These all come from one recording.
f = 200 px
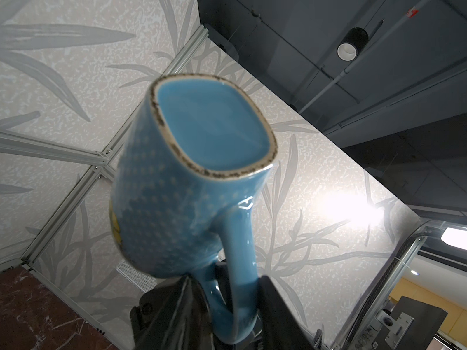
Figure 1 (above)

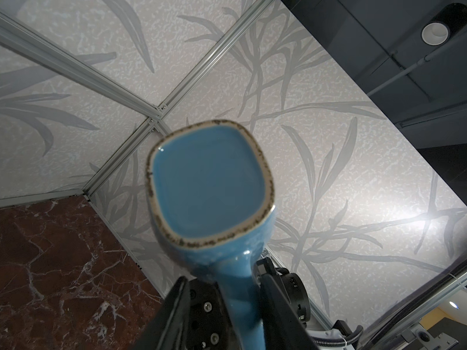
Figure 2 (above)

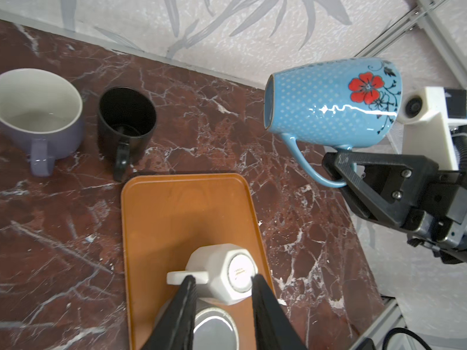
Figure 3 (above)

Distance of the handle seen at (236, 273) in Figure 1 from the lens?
Approx. 79 mm

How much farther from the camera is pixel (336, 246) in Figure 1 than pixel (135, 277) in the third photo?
441 mm

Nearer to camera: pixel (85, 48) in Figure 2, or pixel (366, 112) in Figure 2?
Pixel (85, 48) in Figure 2

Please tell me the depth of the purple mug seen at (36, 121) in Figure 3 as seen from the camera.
Approx. 286 mm

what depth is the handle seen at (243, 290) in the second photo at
Approx. 83 mm

